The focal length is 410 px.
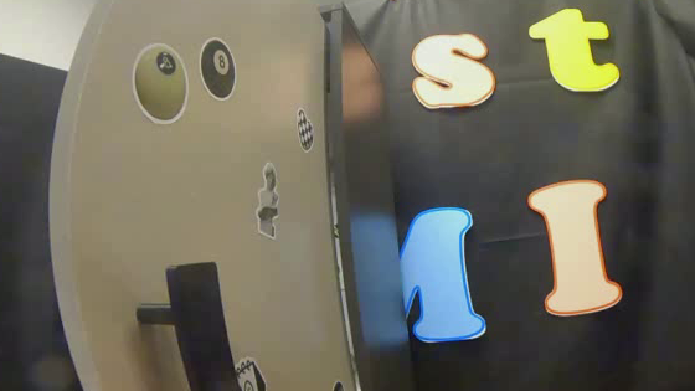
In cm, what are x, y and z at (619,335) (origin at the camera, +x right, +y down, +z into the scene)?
(52.1, 30.8, 61.6)

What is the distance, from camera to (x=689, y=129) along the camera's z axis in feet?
2.035

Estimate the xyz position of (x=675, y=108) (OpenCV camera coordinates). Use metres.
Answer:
(0.671, -0.248, 0.644)

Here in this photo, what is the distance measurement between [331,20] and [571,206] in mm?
589

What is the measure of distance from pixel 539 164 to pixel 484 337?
41.8 centimetres

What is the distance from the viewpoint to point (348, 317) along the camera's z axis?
0.441 m

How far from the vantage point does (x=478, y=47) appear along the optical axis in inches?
34.25

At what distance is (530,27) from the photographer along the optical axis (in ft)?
2.743

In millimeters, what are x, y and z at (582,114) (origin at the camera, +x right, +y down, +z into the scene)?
(481, -214, 746)

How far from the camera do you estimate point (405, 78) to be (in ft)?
2.970

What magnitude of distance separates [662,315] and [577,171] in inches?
15.02

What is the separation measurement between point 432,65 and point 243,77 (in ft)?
2.277

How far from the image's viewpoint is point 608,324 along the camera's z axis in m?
0.631

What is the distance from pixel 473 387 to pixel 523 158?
0.553m

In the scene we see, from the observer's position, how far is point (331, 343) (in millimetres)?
393

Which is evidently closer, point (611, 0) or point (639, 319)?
point (639, 319)

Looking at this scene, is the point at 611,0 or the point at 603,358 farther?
the point at 611,0

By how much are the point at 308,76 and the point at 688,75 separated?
81.9cm

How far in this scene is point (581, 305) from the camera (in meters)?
0.662

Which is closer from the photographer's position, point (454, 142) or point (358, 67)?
point (358, 67)

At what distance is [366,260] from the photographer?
1.674 ft
